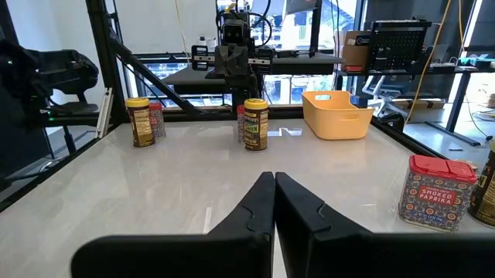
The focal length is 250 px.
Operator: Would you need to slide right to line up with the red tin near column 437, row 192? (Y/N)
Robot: Y
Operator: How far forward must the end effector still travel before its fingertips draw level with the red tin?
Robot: 16.8 centimeters
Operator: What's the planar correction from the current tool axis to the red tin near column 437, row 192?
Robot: 21.7 centimeters right; 11.2 centimeters down
